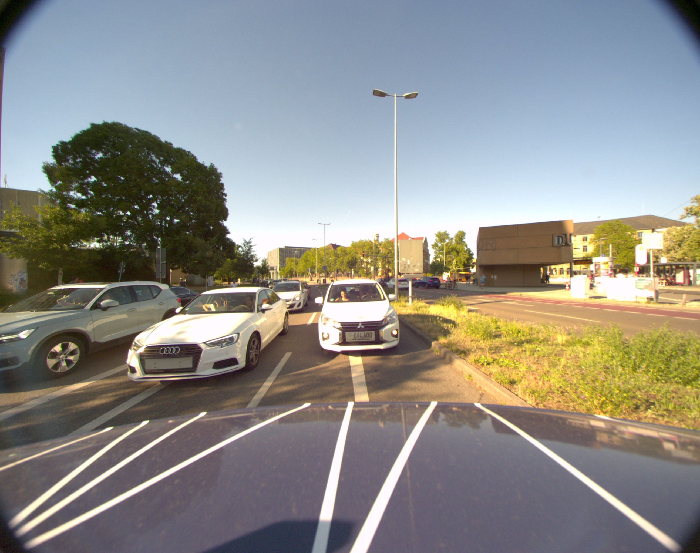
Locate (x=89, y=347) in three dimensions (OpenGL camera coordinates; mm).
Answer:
(-4971, -1297, -4662)

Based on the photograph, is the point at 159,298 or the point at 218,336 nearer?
the point at 218,336

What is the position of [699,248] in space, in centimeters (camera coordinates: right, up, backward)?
(6934, 614, -4896)

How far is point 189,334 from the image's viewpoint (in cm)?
385

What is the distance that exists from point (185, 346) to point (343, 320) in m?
2.56

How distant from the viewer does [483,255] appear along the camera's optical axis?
3054 centimetres

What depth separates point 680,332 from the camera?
22.9 feet

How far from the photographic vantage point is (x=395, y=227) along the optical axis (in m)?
14.1

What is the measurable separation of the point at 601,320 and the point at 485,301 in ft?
23.3

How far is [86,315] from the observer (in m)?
4.73

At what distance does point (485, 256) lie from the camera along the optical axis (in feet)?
99.8

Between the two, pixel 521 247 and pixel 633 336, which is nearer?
pixel 633 336

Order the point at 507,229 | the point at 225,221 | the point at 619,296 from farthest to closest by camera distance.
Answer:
1. the point at 225,221
2. the point at 507,229
3. the point at 619,296

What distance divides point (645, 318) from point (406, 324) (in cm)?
905

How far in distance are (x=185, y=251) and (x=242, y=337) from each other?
29813mm

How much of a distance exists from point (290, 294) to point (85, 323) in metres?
7.19

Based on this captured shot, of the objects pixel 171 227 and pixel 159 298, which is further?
pixel 171 227

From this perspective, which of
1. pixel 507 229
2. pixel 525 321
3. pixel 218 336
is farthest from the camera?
pixel 507 229

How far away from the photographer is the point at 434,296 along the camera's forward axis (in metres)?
20.9

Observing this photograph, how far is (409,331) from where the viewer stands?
682 cm

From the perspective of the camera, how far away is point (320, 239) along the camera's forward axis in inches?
2728

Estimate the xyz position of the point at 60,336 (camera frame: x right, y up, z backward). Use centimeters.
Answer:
(-500, -97, -422)

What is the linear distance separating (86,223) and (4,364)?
964 centimetres
